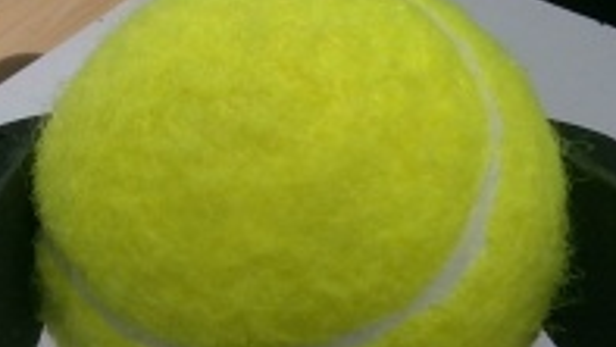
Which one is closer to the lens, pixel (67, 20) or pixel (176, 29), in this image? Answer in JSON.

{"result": "pixel (176, 29)"}

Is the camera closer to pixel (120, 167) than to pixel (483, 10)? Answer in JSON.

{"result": true}

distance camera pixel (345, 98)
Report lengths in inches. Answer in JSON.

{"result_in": 3.0}

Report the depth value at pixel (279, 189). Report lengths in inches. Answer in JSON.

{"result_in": 2.9}

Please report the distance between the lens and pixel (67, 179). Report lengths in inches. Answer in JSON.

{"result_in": 3.3}

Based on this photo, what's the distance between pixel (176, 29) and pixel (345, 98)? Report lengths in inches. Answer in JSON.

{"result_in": 0.9}

